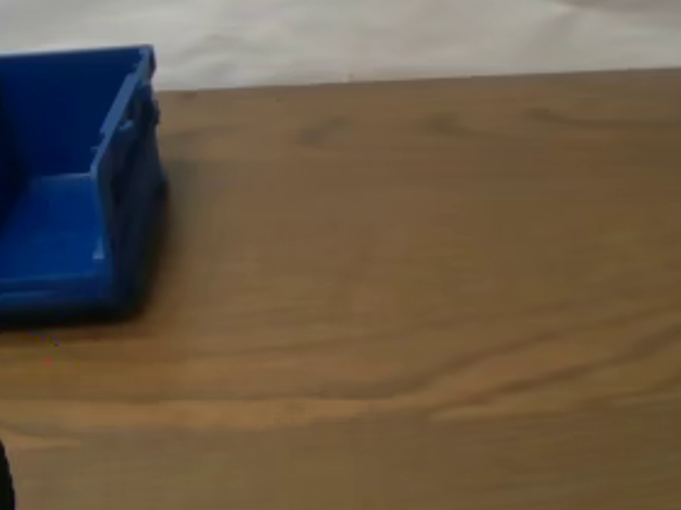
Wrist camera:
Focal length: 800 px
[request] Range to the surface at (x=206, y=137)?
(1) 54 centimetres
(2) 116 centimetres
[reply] 1
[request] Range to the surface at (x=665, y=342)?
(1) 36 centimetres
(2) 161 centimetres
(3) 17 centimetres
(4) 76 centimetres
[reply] 1
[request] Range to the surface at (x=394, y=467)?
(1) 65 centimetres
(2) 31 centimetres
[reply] 2
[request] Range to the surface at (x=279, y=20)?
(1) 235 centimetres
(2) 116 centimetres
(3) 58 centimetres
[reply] 3
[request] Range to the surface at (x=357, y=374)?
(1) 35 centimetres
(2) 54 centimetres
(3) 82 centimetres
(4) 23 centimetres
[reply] 1
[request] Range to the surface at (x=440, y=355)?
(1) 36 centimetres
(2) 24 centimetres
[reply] 1
